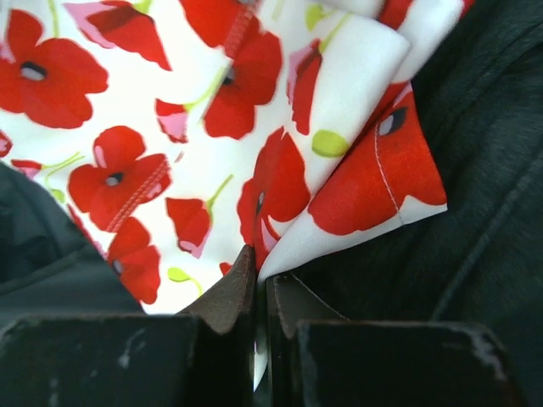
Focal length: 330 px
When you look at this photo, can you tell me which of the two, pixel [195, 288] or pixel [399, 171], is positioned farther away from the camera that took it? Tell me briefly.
Pixel [195, 288], I'd say.
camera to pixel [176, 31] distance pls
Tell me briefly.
155 mm.
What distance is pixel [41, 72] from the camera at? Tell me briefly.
176 mm or so.
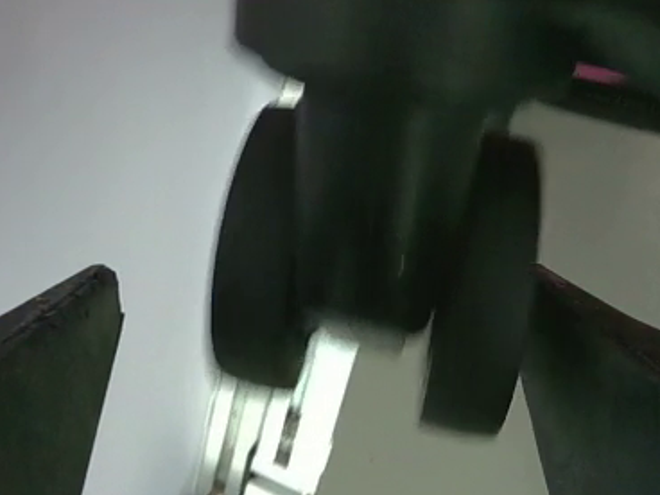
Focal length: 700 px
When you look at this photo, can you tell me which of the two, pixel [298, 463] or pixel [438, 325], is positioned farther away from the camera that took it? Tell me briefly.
Pixel [298, 463], I'd say.
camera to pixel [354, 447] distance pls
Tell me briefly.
333 mm.
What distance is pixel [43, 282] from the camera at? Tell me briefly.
226 mm or so.
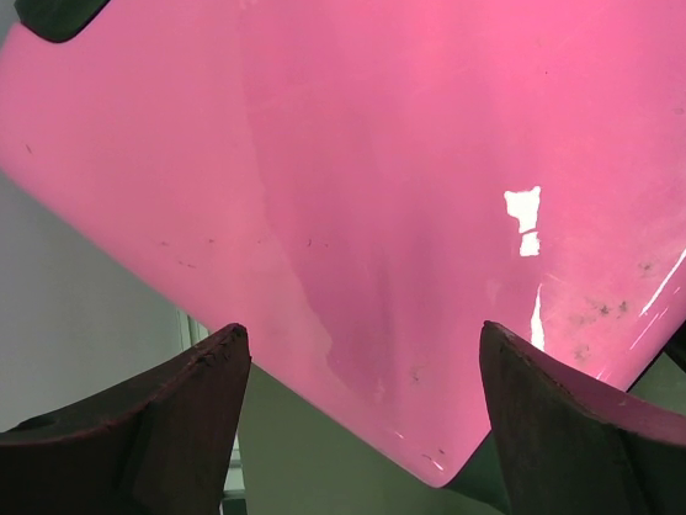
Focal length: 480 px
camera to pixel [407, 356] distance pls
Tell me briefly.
224 mm.
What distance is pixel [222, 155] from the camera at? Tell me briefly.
231 mm or so.
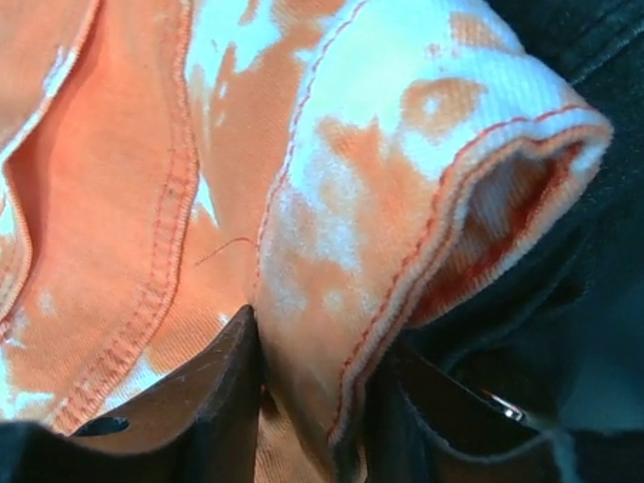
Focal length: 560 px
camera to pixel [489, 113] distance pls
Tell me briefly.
88 mm.
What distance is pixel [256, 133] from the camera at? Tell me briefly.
125 mm or so.
